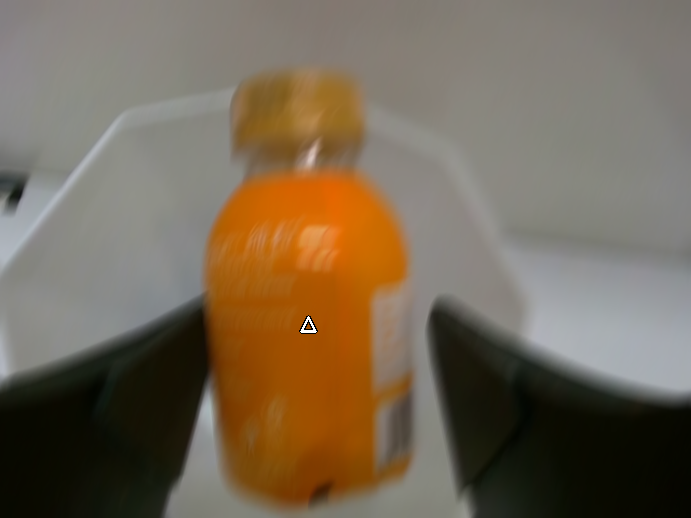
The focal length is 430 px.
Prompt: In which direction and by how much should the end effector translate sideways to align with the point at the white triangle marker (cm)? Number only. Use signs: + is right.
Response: -0.2

